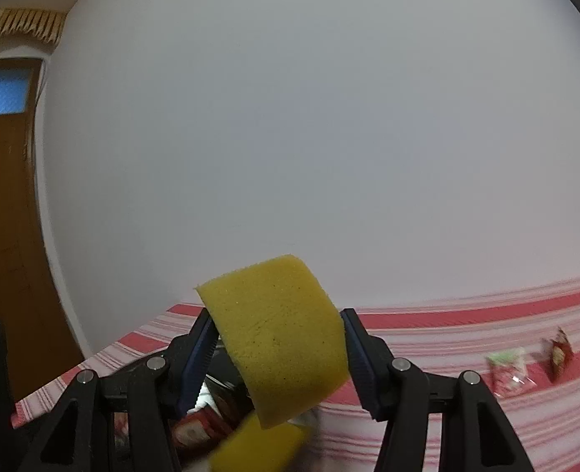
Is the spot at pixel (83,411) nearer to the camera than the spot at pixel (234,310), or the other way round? The spot at pixel (83,411)
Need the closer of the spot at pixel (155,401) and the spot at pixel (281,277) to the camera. The spot at pixel (155,401)
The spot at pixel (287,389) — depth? 87 mm
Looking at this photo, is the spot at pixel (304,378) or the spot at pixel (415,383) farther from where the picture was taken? The spot at pixel (304,378)
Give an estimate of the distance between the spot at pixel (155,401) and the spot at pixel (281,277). 75 mm
